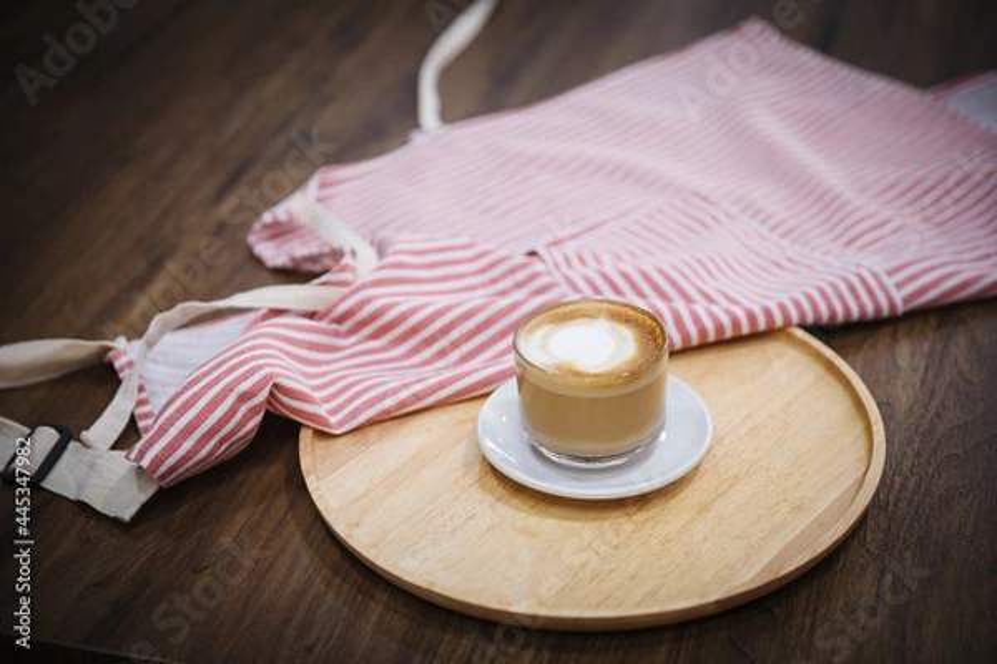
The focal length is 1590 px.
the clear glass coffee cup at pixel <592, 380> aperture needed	83 mm
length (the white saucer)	129 mm
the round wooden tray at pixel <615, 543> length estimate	302 mm
